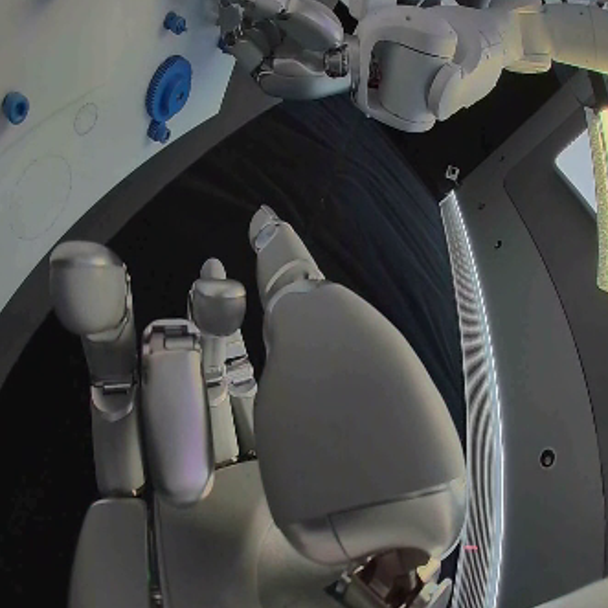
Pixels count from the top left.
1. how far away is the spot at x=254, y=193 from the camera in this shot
Approx. 86.3 centimeters.
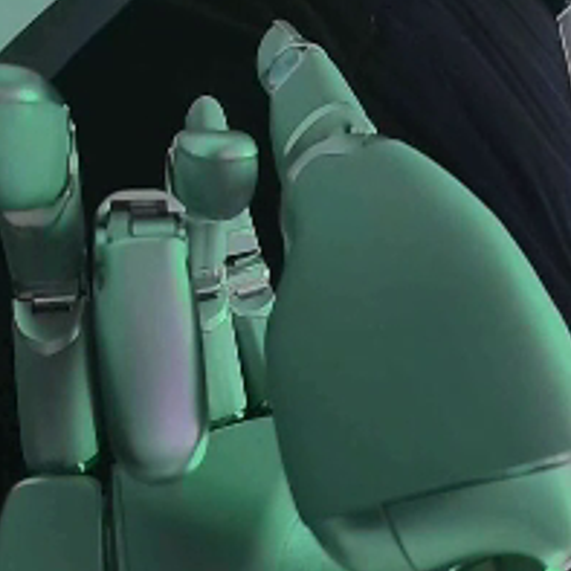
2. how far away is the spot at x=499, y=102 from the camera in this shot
Approx. 126.8 centimeters.
